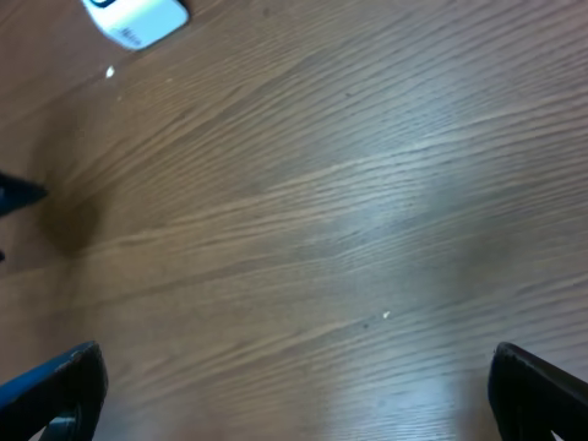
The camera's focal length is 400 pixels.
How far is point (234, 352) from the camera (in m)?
0.48
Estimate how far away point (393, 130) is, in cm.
40.0
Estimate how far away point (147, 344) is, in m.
0.52
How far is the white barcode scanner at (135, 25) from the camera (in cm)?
43.3
